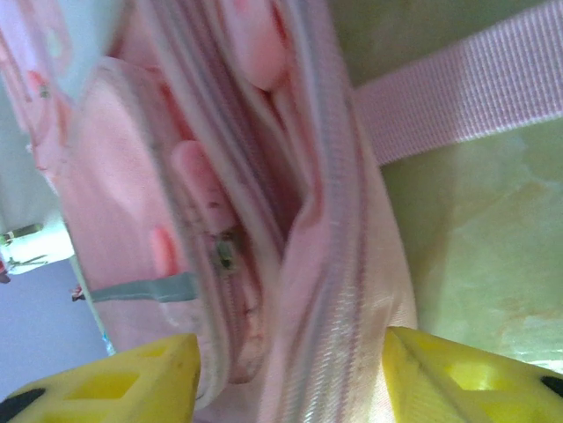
What's the depth of the point at (x=56, y=308) in this frame (mm)? Digits only. Answer: 668
I need to know: is the point at (x=381, y=63) nearer the camera than the point at (x=29, y=345) is? (yes/no) Answer: Yes
Estimate the camera's range to the point at (x=436, y=204). [mm] Digits only. Answer: 109
Is the pink strap seen at (x=457, y=97) more distant from the camera than 200 millimetres? (yes/no) Answer: No
